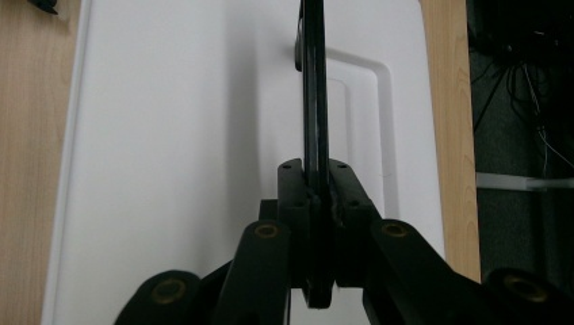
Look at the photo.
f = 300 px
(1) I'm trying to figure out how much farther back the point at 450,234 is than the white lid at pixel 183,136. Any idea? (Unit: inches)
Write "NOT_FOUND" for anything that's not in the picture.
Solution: Roughly 4.3 in
